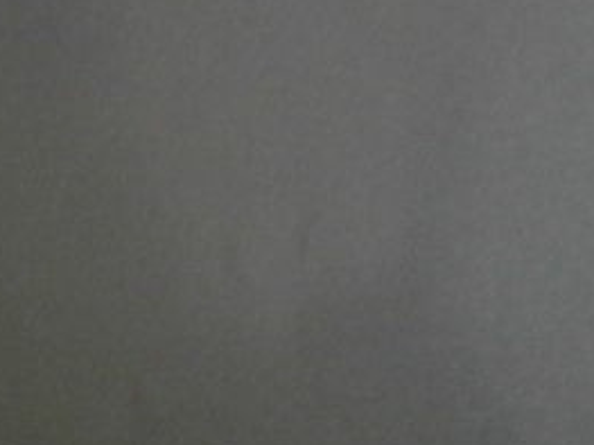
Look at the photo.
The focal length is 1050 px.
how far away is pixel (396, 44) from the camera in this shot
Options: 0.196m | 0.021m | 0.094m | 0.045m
0.196m
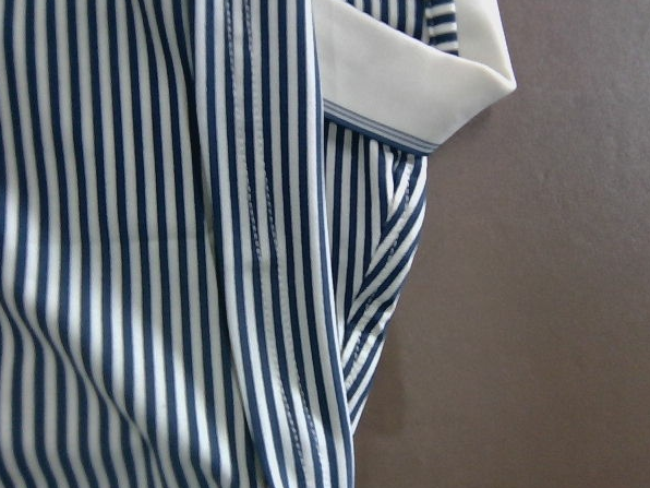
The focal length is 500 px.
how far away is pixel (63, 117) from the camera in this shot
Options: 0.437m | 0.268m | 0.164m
0.164m
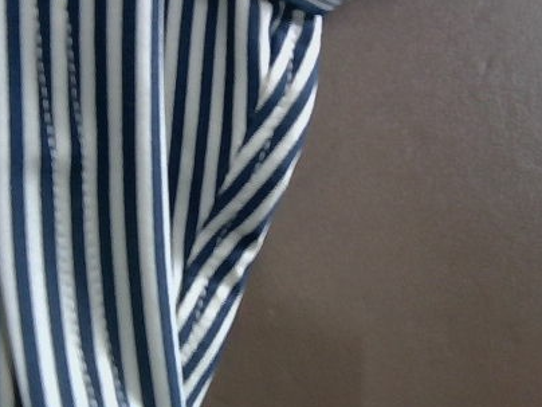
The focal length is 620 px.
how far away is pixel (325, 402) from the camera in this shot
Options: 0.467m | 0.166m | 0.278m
0.166m
